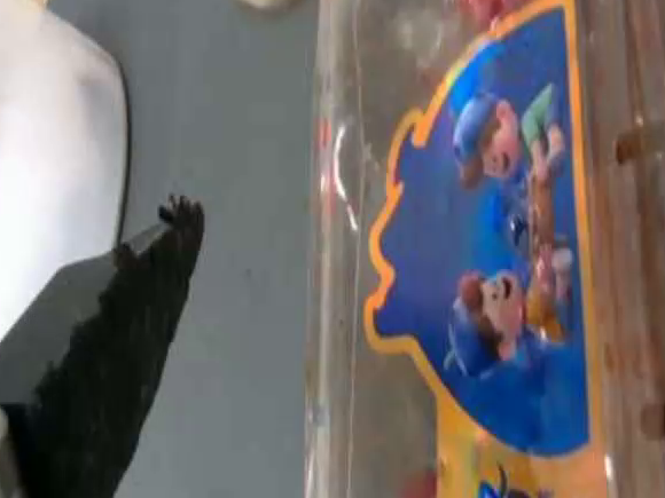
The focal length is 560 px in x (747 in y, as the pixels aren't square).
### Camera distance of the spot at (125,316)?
4.0 in.

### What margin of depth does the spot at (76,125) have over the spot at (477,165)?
8.1 in.

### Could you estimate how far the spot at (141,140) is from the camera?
12.9 in.

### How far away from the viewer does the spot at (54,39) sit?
13.1 in.

